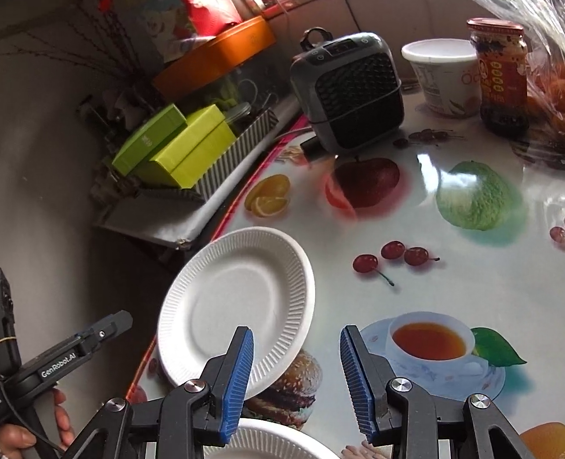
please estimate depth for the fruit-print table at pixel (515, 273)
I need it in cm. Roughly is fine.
14 centimeters.

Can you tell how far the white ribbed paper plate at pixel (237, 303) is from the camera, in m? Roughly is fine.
0.24 meters.

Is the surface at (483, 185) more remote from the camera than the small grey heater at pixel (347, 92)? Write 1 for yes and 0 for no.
0

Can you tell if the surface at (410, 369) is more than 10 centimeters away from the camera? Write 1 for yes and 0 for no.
1

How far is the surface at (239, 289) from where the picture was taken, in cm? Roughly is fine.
25 centimeters.

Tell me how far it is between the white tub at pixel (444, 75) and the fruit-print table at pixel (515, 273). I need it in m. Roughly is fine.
0.24 meters.

